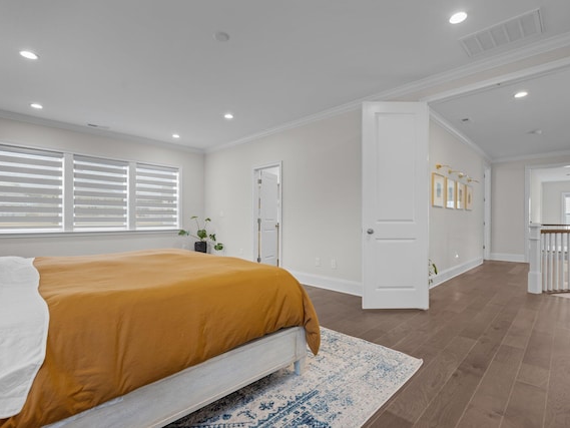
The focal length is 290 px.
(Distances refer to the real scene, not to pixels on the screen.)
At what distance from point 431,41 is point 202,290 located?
281 cm

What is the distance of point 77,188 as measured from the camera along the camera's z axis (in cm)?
485

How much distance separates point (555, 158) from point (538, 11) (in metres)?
5.97

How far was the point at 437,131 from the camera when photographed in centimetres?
452

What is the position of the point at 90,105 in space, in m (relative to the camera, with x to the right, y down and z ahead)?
(-2.67, -1.48, 4.00)

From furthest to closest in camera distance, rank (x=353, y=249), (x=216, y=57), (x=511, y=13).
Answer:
(x=353, y=249) > (x=216, y=57) > (x=511, y=13)

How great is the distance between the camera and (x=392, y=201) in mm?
3391

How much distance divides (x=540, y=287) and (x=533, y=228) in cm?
81

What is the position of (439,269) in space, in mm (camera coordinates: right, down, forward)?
(2400, 859, 4555)

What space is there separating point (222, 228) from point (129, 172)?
2024 millimetres

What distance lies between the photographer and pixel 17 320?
3.46 feet

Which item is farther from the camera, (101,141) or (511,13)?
(101,141)

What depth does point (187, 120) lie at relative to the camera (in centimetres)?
465

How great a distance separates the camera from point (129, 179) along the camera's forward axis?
5439mm

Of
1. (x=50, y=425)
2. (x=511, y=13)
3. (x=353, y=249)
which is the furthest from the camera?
(x=353, y=249)

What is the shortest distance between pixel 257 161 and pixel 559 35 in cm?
406

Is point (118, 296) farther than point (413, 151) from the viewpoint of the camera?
No

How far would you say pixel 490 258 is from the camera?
7.28m

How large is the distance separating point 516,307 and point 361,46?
11.1 ft

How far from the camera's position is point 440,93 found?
10.7 ft

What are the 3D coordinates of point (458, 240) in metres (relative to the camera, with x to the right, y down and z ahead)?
(3.13, 0.47, 5.29)

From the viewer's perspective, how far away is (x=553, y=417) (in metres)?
1.56
